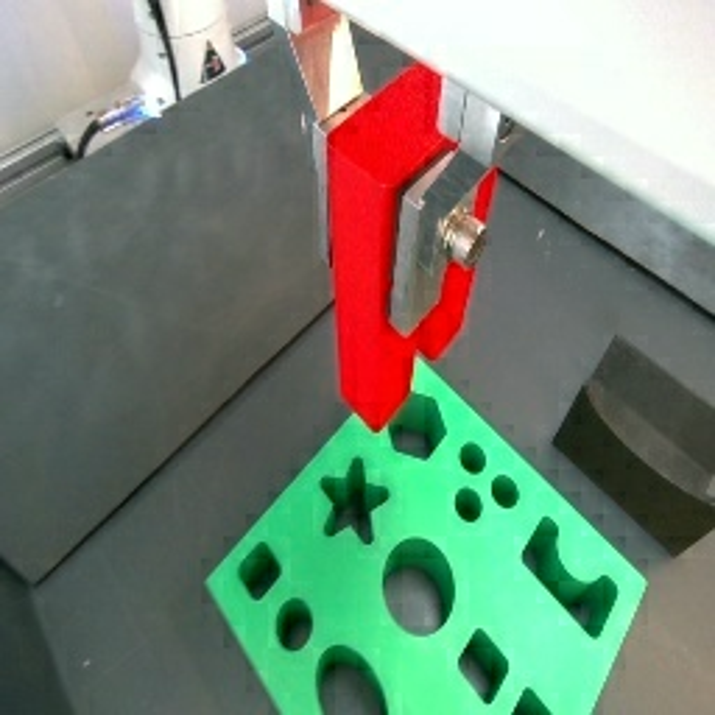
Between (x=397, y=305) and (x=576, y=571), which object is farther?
(x=576, y=571)

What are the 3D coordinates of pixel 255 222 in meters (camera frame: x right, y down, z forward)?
(-0.095, -0.106, 0.445)

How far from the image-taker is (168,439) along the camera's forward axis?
0.42 meters

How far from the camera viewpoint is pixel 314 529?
0.34 m

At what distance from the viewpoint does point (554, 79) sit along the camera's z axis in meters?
0.07

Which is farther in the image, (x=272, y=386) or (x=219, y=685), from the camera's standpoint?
(x=272, y=386)

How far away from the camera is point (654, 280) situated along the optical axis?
20.47 inches

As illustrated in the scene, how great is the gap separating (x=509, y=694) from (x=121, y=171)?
42.3cm

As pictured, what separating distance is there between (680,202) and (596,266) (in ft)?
1.77

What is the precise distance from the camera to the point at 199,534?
389 millimetres

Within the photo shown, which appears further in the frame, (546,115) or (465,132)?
(465,132)

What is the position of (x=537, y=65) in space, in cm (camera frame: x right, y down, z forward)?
(3.0, -3.5, 6.8)

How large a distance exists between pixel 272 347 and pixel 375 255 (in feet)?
1.16

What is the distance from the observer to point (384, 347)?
0.16 m

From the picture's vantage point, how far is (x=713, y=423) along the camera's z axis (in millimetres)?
390

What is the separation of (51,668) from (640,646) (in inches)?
18.12

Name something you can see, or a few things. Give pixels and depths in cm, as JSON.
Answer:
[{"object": "green block", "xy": [548, 638], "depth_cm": 30.0}]

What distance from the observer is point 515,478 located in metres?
0.35
